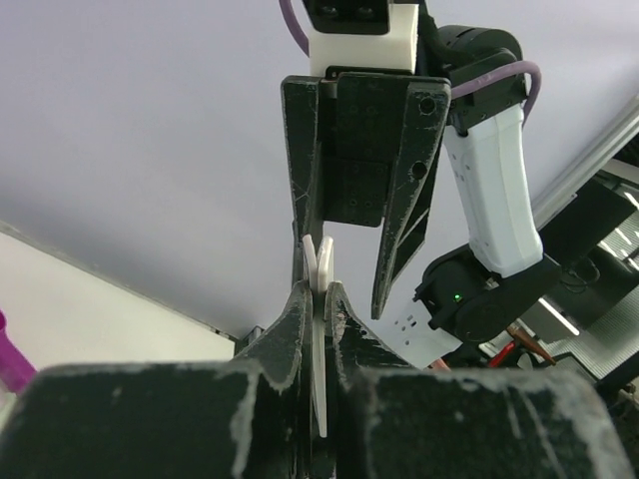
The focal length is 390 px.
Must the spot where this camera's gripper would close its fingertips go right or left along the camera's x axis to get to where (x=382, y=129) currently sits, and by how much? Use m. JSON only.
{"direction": "right", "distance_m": 0.035}

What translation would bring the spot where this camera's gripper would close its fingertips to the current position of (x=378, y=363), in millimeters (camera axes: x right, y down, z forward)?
(13, 5, -75)

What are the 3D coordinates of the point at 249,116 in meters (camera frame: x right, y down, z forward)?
(-0.122, -0.196, 0.621)

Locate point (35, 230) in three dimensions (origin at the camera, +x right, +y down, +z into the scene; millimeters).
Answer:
(-486, -15, 644)

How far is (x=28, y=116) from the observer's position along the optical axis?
0.571 m

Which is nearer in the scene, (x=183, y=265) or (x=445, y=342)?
(x=445, y=342)

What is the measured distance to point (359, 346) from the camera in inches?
3.36

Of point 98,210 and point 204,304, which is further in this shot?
point 204,304

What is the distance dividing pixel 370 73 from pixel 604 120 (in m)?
0.752

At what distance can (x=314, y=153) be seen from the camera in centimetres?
21.5

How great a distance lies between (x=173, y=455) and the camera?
0.095ft

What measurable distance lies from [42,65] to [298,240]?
22.18 inches

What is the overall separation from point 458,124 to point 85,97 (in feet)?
1.783

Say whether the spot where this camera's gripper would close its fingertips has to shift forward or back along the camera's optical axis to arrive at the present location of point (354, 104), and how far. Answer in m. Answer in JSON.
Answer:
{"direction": "forward", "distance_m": 0.066}

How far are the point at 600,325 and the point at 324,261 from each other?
433.6 cm

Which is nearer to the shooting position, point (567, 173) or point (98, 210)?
point (98, 210)

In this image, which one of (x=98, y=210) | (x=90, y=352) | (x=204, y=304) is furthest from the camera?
(x=204, y=304)

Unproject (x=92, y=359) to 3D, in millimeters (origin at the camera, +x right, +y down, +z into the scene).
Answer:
(-308, 160, 510)

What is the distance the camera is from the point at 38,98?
562 millimetres

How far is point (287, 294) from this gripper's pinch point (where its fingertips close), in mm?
653

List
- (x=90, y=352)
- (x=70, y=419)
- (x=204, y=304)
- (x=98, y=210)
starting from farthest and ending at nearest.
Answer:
(x=204, y=304), (x=98, y=210), (x=90, y=352), (x=70, y=419)

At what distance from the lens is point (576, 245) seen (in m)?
0.827

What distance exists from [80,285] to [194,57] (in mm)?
387

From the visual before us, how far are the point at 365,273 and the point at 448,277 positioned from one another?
1.208 ft

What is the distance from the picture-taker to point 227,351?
700mm

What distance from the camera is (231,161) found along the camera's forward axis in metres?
0.649

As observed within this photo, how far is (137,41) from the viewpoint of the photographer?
0.550 meters
